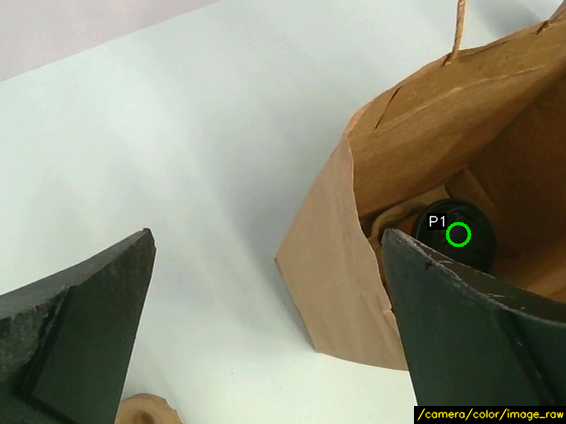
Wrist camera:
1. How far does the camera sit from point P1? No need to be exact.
I'd say 38 centimeters.
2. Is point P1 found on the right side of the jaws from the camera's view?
yes
